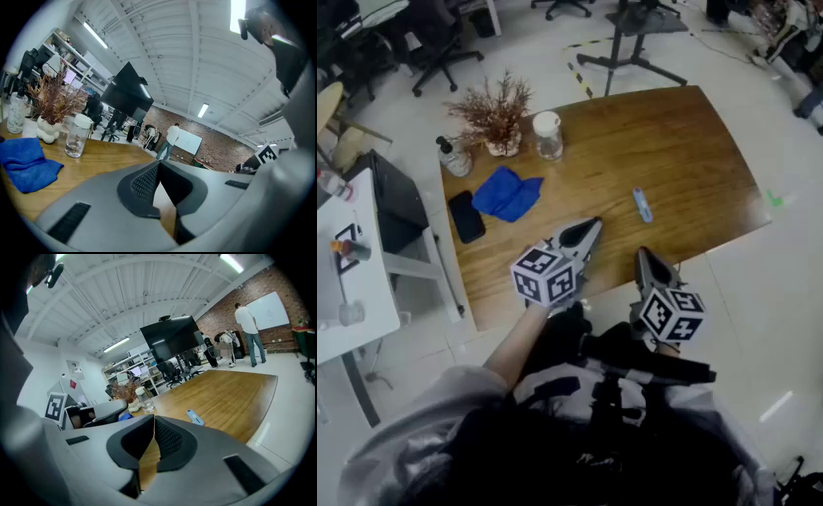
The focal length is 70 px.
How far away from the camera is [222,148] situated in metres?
2.853

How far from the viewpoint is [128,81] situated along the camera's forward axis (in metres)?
0.984

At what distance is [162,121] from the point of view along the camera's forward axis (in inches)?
153.28

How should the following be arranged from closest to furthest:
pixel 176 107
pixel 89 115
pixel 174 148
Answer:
1. pixel 89 115
2. pixel 174 148
3. pixel 176 107

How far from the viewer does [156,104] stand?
421.5 cm

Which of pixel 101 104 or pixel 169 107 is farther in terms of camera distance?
pixel 169 107

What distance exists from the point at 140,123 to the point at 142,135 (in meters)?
1.128

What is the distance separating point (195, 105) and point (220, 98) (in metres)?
1.080

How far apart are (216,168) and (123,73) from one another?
4.636 metres

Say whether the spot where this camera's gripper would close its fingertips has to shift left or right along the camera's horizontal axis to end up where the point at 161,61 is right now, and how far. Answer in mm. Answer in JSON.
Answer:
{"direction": "right", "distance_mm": 90}

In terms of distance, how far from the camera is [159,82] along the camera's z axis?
8.881ft

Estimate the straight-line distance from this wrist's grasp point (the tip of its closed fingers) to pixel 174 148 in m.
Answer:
3.521

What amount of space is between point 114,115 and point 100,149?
1012 millimetres

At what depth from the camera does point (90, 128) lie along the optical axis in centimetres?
21.1

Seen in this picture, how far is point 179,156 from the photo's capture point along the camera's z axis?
3216 mm

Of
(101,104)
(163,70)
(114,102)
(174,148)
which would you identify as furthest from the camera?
(174,148)

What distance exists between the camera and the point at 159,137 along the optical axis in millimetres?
3627

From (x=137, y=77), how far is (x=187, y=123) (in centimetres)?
320.0

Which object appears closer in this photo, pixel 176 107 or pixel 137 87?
pixel 137 87

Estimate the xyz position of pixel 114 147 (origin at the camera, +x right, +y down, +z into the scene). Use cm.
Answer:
(-30.2, 15.5, 46.4)

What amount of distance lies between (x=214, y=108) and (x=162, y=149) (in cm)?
259.7

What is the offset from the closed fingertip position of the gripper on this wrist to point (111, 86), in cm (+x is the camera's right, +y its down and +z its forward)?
(-60.8, -56.4, 70.7)

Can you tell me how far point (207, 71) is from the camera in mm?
1461

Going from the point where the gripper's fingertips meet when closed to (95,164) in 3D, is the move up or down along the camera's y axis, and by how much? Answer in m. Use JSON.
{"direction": "down", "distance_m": 0.104}

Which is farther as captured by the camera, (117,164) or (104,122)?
(104,122)

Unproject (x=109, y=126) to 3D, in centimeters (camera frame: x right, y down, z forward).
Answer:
(-85.1, 2.6, 117.6)

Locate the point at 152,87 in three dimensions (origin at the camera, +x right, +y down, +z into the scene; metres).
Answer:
(-0.252, -1.748, 3.191)
